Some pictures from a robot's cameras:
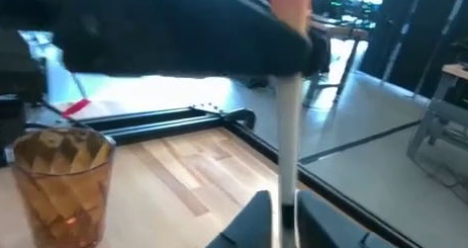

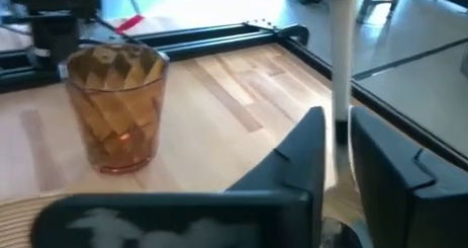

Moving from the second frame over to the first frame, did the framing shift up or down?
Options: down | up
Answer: up
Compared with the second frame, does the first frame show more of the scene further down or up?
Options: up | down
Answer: up
